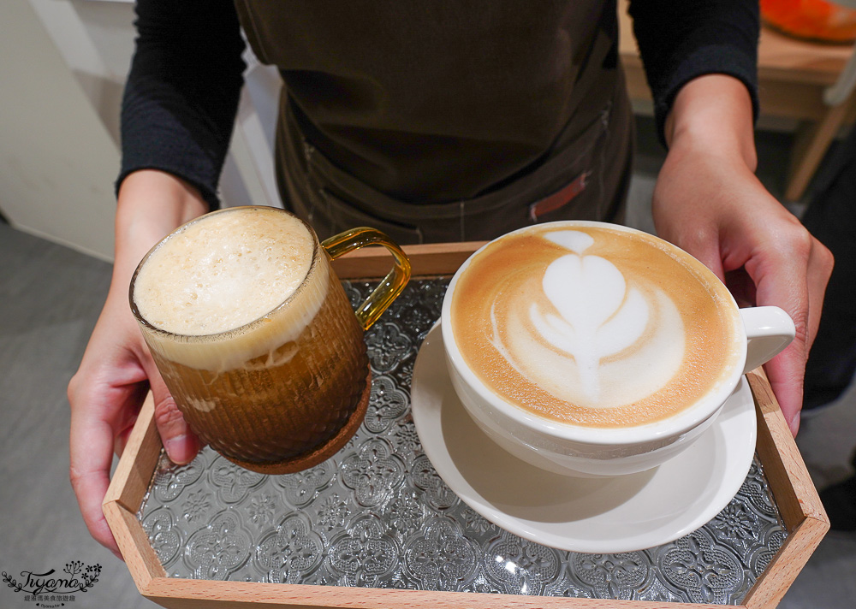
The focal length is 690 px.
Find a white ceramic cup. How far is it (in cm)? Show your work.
Position in the image: (608, 441)
Opposite edges: (474, 418), (790, 341)
Size in pixels = √((790 − 474)² + (418 − 341)²) = 325 px
Actual size ≈ 12.5 cm
Depth = focal length × actual size / size in pixels = 690 × 12.5 / 325 = 26.5 cm
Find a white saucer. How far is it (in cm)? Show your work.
Position in the image: (580, 499)
Opposite edges: (424, 447), (729, 499)
Size in pixels = √((729 − 424)² + (499 − 447)²) = 309 px
Actual size ≈ 13.5 cm
Depth = focal length × actual size / size in pixels = 690 × 13.5 / 309 = 30.1 cm
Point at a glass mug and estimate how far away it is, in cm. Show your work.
Position in the image: (271, 351)
Opposite edges: (205, 215), (323, 458)
Size in pixels = √((323 − 205)² + (458 − 215)²) = 270 px
Actual size ≈ 11.5 cm
Depth = focal length × actual size / size in pixels = 690 × 11.5 / 270 = 29.4 cm
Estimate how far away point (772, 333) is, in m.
0.277
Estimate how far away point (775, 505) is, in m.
0.311
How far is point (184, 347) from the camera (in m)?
0.263
